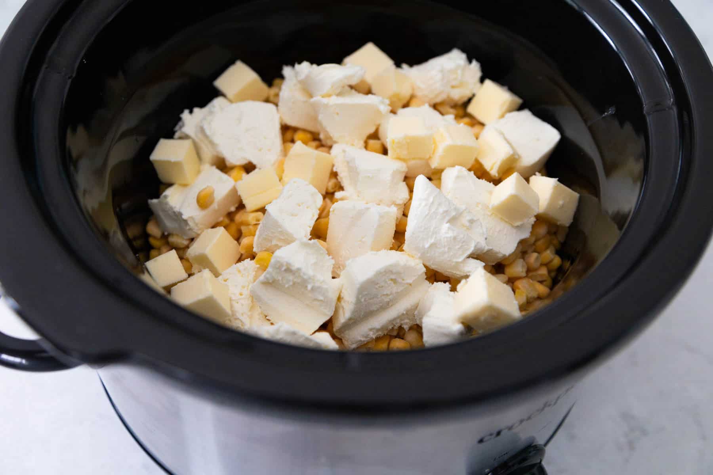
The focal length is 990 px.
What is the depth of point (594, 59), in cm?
49.6
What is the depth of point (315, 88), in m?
0.54
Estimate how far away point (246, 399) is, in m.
0.36
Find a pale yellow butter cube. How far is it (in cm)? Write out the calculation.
Pixel: (485, 302)
Opposite edges: (458, 290), (521, 318)
Size in pixels = √((521 - 458)² + (318 - 290)²) = 69 px
Real size ≈ 3.0 cm
Distance = focal length × real size / size in pixels = 990 × 3.0 / 69 = 43.0 cm
